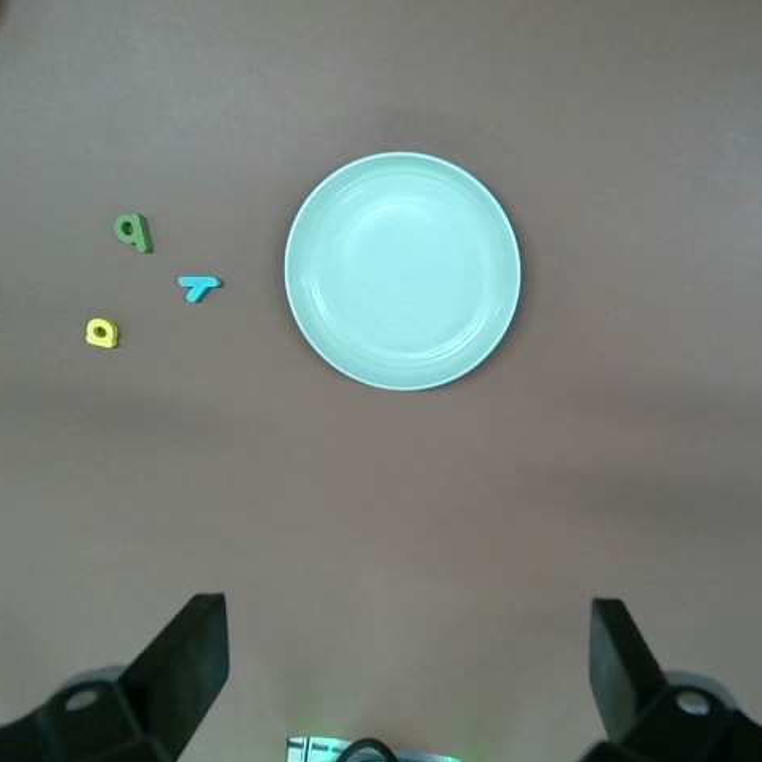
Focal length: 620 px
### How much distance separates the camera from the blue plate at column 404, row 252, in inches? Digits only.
21.1

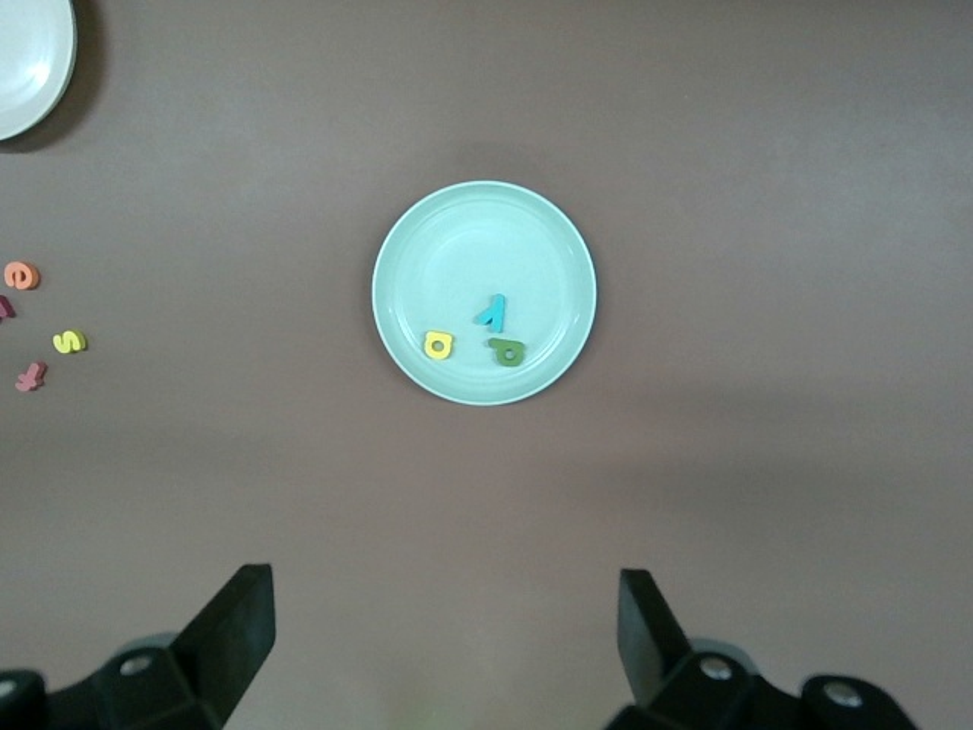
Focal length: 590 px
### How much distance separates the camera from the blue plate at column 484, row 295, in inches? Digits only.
21.4

